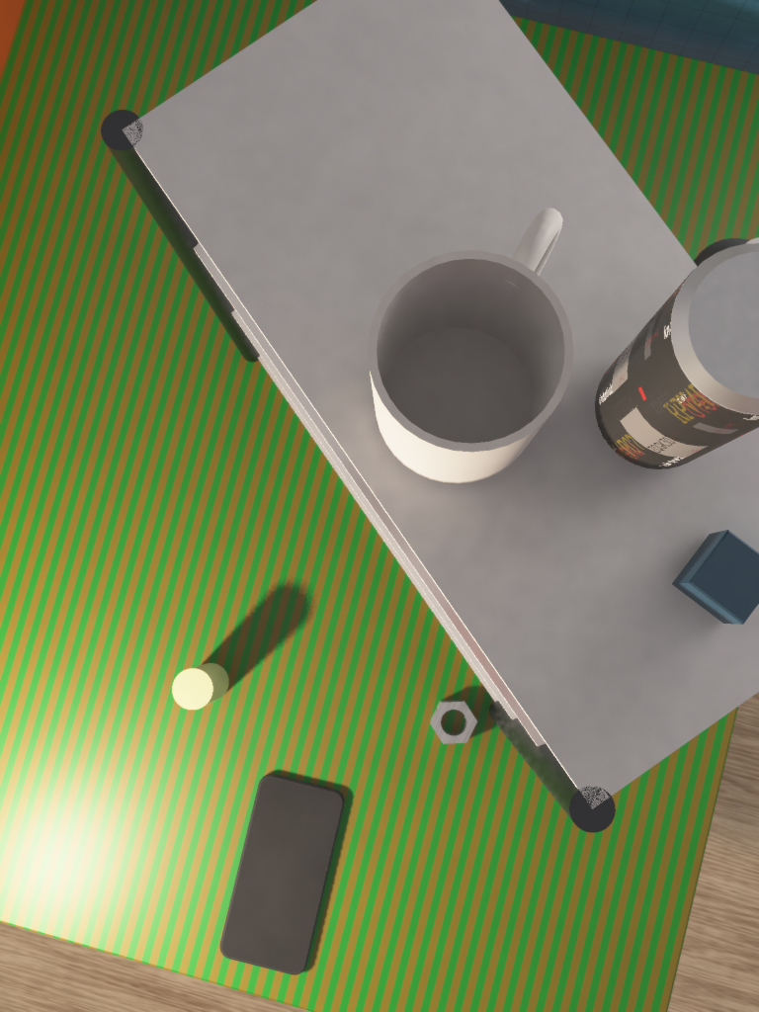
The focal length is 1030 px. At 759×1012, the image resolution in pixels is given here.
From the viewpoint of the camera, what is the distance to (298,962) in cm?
80.3

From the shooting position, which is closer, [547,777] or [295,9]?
[547,777]

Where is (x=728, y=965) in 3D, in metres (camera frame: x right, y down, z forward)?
(0.539, 0.708, 1.594)

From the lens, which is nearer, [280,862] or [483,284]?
[483,284]

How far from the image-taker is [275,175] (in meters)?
0.456

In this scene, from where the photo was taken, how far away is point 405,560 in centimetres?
70.0

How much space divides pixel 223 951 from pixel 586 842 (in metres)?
0.296

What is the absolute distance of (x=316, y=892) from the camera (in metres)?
0.807

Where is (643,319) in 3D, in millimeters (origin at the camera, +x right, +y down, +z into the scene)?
(114, -80, 446)

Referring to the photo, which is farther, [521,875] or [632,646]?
[521,875]

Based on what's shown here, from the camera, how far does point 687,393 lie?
1.054ft

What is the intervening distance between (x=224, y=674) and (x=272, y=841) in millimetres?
136

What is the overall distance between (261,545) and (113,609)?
0.430ft

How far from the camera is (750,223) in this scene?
2.818 ft

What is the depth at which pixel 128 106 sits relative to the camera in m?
0.881

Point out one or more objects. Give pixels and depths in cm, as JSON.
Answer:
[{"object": "cube", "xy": [722, 577], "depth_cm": 40.8}, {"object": "can", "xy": [689, 369], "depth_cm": 31.1}]

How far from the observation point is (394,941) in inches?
31.91

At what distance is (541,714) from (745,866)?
1365 mm
